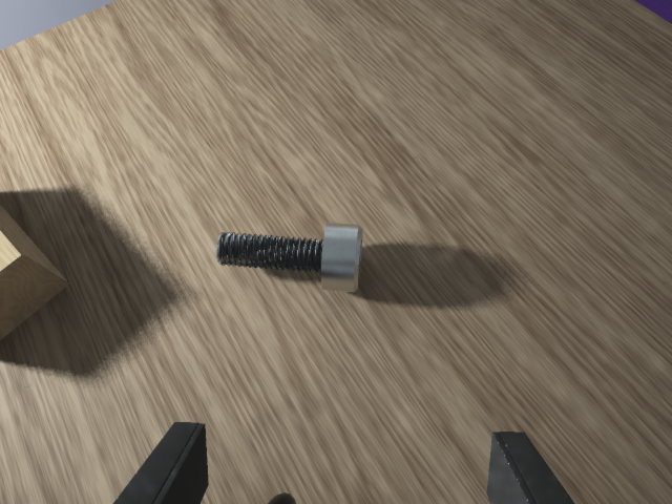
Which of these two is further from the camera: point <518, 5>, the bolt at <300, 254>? It's point <518, 5>.
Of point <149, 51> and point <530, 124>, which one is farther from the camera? Point <149, 51> is more distant.
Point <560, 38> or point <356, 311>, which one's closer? point <356, 311>
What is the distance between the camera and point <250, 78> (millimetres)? Somewhere near 345 millimetres.
